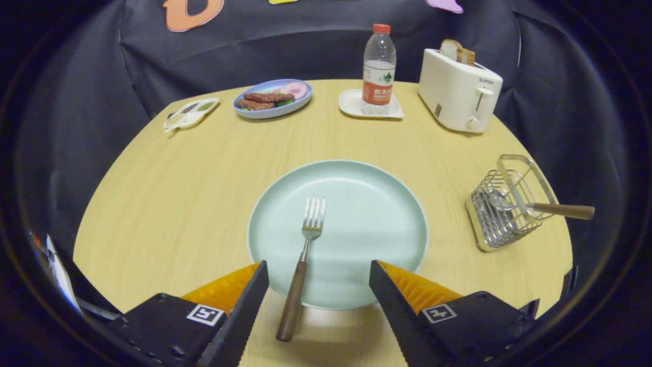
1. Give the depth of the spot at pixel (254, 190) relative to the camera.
Roughly 289 millimeters from the viewpoint.
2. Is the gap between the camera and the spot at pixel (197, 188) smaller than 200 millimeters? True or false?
False.
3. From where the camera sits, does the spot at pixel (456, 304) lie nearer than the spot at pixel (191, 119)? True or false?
True.
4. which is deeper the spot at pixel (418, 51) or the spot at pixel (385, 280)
I think the spot at pixel (418, 51).
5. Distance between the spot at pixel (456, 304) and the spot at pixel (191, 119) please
Just about 620 millimeters.
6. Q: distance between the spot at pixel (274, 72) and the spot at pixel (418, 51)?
That's roughly 543 millimeters.
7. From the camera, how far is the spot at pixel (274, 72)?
Depth: 632 millimeters.
